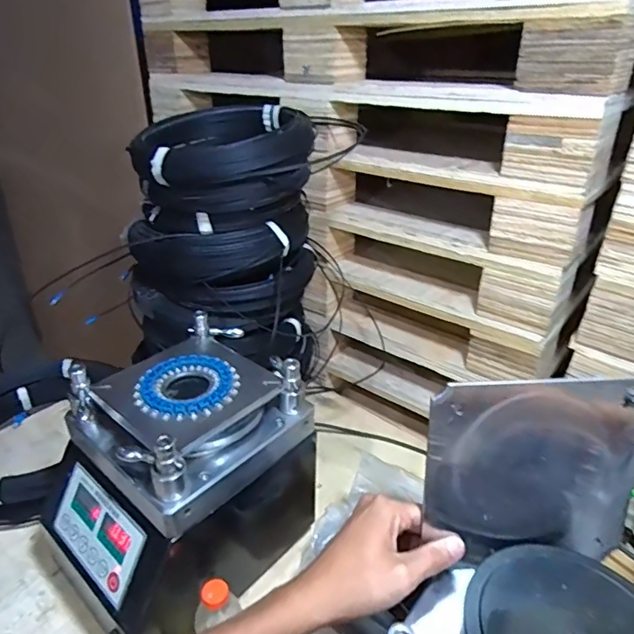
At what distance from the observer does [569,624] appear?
36.4 cm

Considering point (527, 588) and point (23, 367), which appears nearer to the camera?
point (527, 588)

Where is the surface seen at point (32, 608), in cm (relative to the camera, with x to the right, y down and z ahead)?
(-36.0, 36.8, 63.2)

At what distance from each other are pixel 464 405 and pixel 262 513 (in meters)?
0.441

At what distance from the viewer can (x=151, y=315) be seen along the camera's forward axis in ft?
3.017

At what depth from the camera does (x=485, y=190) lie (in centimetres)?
79.9

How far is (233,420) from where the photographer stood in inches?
21.77

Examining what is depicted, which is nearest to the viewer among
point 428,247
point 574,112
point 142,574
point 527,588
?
point 527,588

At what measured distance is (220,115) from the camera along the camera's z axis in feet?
3.192

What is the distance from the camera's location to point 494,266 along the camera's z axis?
0.822 m

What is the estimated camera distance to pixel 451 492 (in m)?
0.403

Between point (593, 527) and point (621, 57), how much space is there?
580 millimetres

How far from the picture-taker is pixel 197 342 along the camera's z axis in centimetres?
68.9

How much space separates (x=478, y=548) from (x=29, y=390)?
86.9 cm

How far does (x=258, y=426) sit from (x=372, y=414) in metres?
0.421

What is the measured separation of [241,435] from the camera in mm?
574

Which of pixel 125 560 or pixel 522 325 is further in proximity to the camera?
pixel 522 325

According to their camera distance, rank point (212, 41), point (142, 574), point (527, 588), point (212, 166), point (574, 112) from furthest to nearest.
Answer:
point (212, 41), point (212, 166), point (574, 112), point (142, 574), point (527, 588)

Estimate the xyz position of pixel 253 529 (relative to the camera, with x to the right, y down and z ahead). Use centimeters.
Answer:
(-9.2, 30.5, 72.3)

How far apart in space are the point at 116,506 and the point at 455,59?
112.8 cm

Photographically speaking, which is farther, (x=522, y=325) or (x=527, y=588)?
(x=522, y=325)

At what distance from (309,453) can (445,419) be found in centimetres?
32.9

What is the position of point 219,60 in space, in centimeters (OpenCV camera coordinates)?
(-24.6, -64.9, 125.1)
